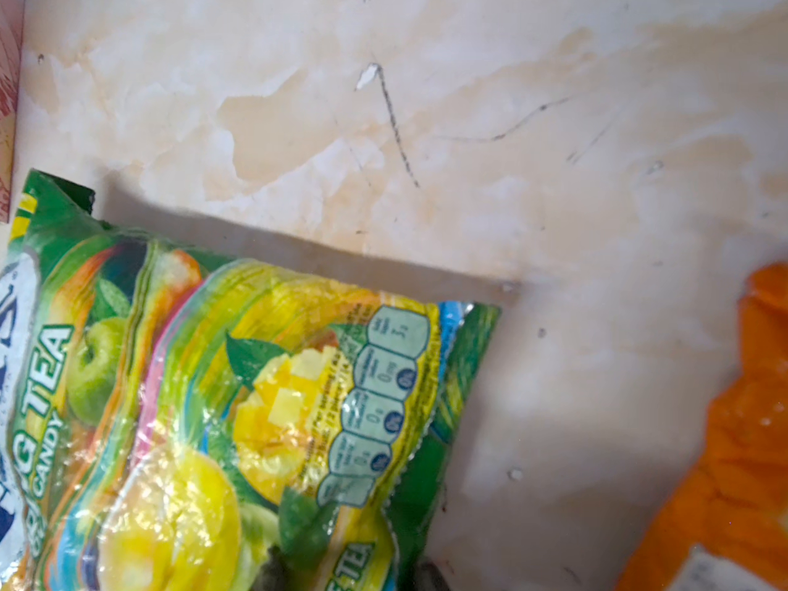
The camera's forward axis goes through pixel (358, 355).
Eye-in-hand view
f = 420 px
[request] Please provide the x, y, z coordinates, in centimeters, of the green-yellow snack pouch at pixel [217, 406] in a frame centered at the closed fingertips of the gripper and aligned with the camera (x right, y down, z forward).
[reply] (-2.6, -3.9, -0.8)
